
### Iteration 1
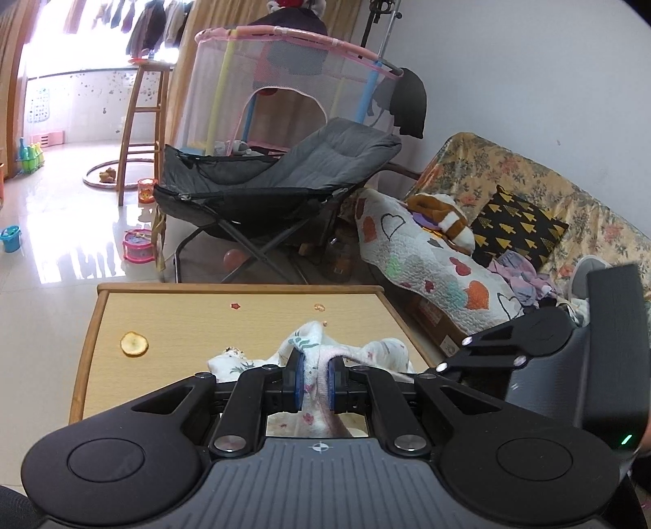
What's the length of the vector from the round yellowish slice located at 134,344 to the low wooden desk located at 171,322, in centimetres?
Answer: 7 centimetres
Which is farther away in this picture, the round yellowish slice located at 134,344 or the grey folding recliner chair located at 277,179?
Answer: the grey folding recliner chair
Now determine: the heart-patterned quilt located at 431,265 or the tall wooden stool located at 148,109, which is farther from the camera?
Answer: the tall wooden stool
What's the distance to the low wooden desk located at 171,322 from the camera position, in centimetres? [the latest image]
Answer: 39 centimetres
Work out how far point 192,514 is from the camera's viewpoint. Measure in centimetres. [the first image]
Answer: 4 centimetres

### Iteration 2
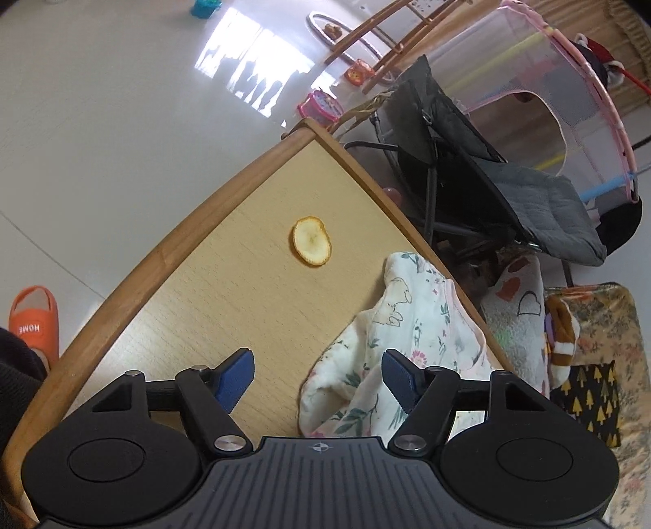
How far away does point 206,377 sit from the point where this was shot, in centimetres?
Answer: 10 centimetres
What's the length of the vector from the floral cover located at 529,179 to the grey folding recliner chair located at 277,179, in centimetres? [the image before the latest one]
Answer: 120 centimetres

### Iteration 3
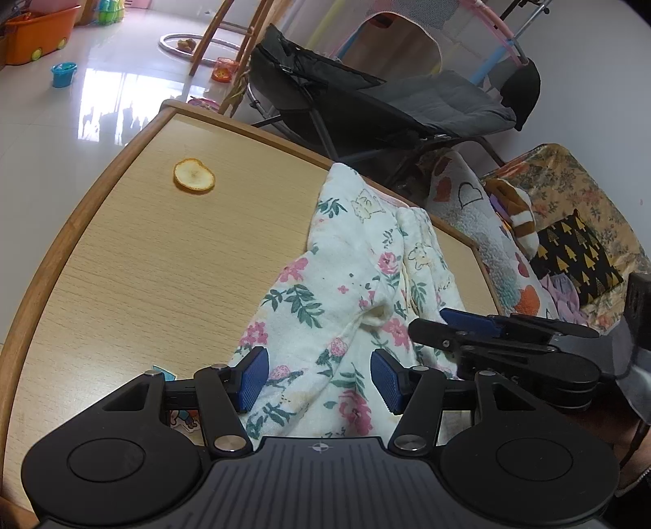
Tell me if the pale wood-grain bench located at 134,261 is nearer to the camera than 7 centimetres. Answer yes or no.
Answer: no
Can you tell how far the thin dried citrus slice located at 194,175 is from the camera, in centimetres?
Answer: 22 centimetres
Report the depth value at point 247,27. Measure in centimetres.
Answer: 134 centimetres
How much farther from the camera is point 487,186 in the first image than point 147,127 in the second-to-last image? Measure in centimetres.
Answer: 70 centimetres
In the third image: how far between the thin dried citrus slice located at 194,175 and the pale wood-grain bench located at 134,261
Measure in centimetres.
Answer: 10 centimetres

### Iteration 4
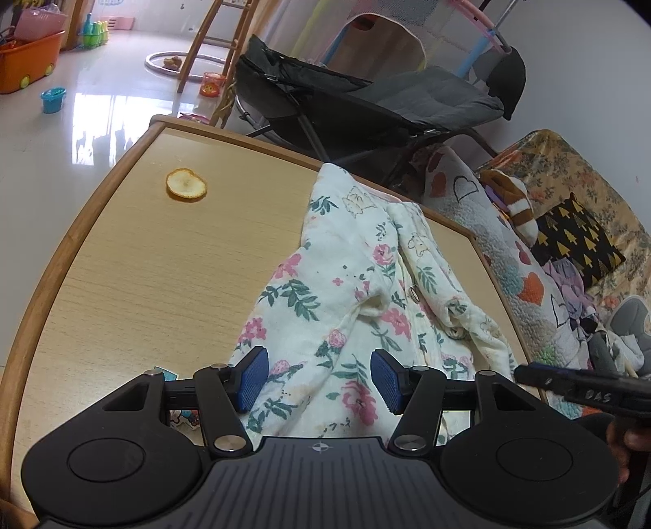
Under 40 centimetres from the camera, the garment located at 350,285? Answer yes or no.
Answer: yes
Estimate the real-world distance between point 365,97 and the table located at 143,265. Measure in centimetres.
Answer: 114 centimetres
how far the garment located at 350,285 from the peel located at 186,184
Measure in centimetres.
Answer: 16 centimetres

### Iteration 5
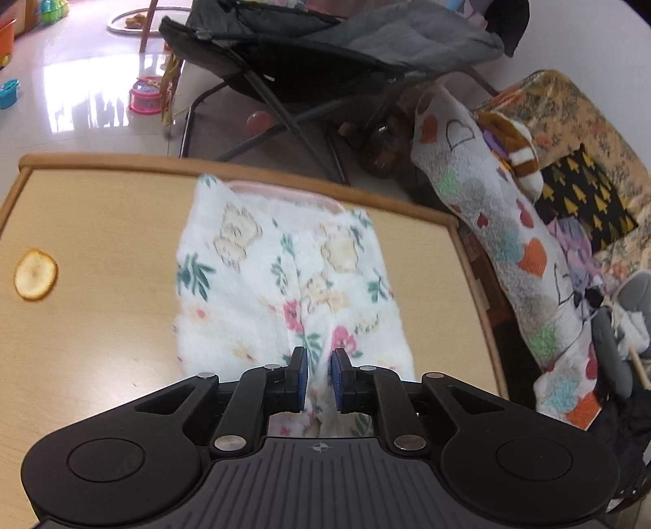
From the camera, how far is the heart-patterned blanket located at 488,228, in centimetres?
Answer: 79 centimetres
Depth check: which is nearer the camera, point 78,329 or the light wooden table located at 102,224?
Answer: point 78,329
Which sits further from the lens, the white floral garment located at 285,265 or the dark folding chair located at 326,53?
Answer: the dark folding chair

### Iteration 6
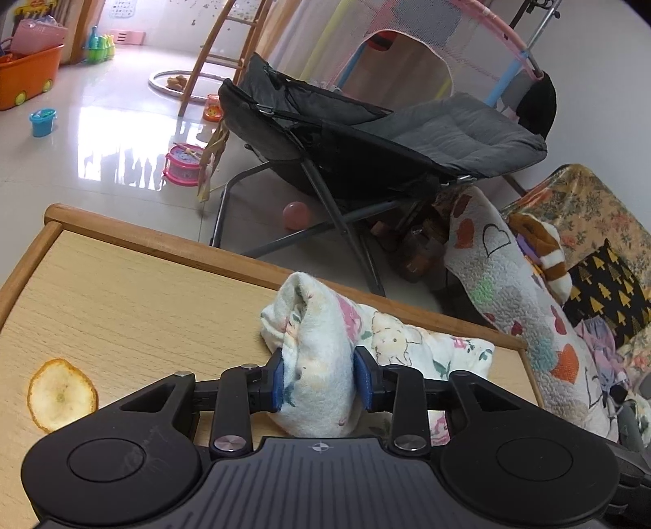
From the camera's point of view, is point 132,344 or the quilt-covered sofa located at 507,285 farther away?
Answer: the quilt-covered sofa located at 507,285
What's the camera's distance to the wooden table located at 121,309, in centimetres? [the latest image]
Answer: 15 centimetres
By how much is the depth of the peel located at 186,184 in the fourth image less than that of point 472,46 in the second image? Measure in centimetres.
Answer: 87 centimetres
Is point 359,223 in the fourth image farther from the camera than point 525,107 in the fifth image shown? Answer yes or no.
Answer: no
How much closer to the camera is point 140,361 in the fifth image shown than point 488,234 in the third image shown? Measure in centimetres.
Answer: 75 centimetres
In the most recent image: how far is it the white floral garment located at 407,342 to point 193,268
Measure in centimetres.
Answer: 14 centimetres
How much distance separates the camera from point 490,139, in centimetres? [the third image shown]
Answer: 154 centimetres
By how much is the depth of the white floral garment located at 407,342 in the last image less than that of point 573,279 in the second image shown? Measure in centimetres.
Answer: 107 centimetres
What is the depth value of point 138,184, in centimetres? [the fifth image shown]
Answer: 21 centimetres
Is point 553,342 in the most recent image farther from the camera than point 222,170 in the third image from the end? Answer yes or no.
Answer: yes
